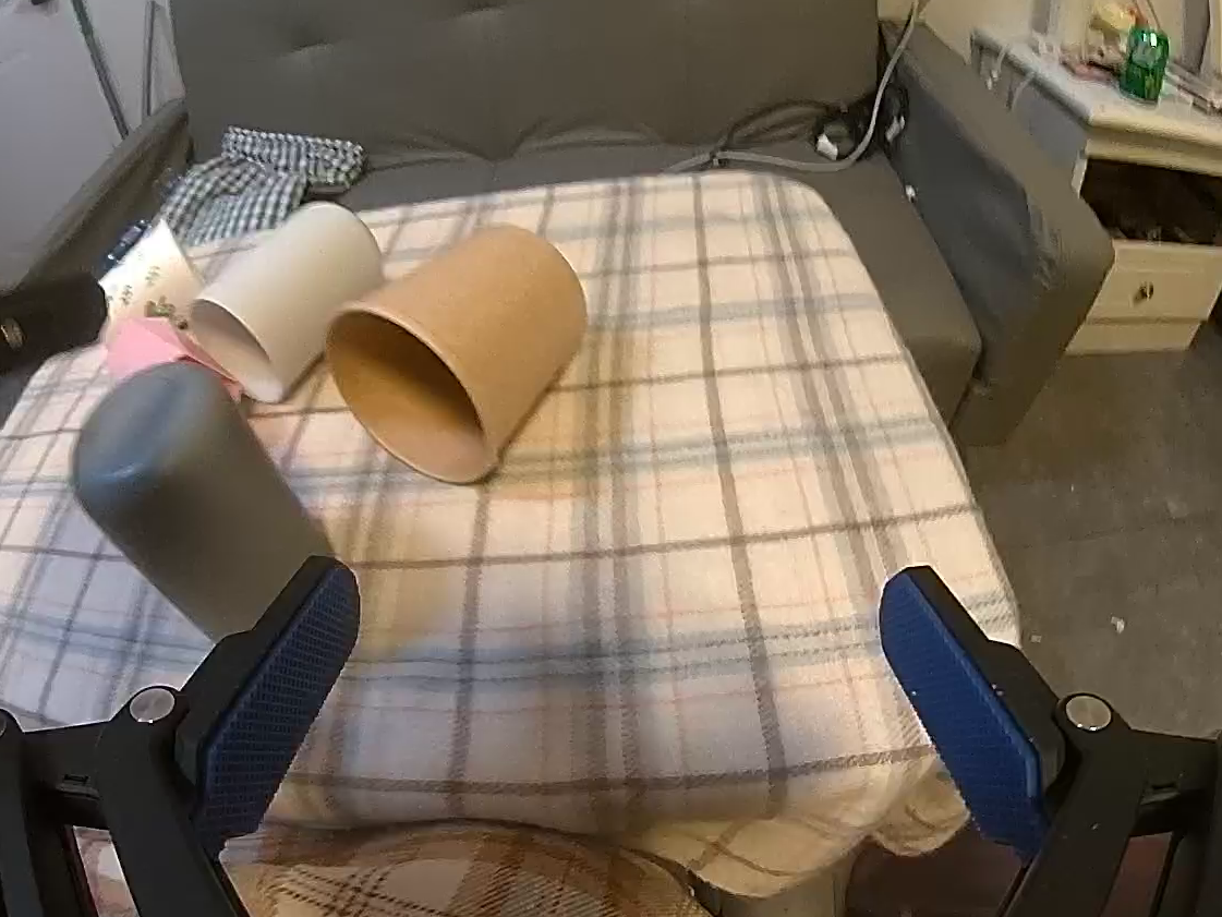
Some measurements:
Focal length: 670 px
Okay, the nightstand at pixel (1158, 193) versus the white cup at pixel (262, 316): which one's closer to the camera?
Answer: the white cup
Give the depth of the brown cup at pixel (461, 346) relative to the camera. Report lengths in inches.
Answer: 9.3 inches
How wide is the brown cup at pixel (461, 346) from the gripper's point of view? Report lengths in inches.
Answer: 3.0 inches
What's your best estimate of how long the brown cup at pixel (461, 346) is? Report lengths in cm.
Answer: 11.7 centimetres
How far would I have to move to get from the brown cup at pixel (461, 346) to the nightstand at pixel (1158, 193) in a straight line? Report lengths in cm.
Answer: 135.6 centimetres
